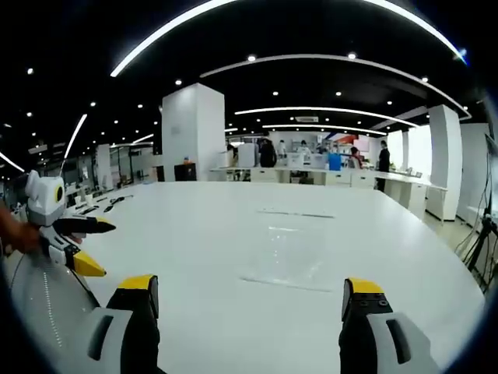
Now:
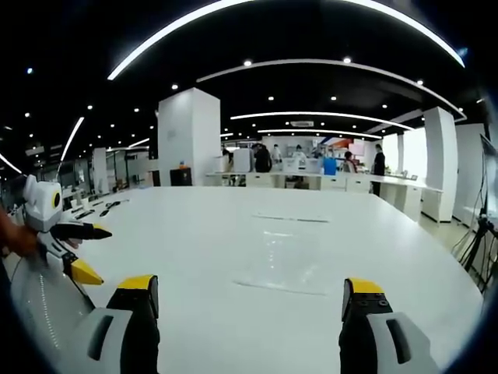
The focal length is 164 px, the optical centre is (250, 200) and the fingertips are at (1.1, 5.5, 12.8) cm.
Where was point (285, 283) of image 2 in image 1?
[290, 278]
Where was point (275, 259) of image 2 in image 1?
[280, 255]
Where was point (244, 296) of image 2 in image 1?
[248, 292]
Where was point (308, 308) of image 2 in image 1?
[312, 304]
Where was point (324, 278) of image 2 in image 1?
[328, 274]
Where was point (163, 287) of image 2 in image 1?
[164, 285]
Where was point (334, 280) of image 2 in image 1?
[337, 277]
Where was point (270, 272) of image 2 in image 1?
[275, 267]
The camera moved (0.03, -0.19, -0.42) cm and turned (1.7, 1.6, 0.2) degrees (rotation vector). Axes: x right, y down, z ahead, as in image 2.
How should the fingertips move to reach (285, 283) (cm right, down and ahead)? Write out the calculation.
Match in image 1: (290, 278)
Lens distortion: too large to triangulate
Estimated depth ~ 27.4 cm
Right of the camera ~ 6.5 cm
Down from the camera ~ 15.3 cm
Offset = (right, down, depth) - fingertips = (6.5, 15.3, 27.4) - (1.1, 5.5, 12.8) = (5.4, 9.8, 14.6) cm
Between the fingers? no
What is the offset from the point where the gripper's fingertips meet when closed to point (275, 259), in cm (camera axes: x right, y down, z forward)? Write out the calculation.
Match in image 1: (280, 255)
Lens distortion: small
Corrected for the turn = (280, 255) rotated by (-1.7, -1.6, -0.2) degrees = (276, 260)
Disparity in x = 276 - 275 = 1 px, too small to triangulate
Estimated depth ~ 35.4 cm
Right of the camera ~ 5.9 cm
Down from the camera ~ 13.4 cm
Offset = (right, down, depth) - fingertips = (5.9, 13.4, 35.4) - (1.1, 5.5, 12.8) = (4.8, 7.9, 22.6) cm
Between the fingers? no
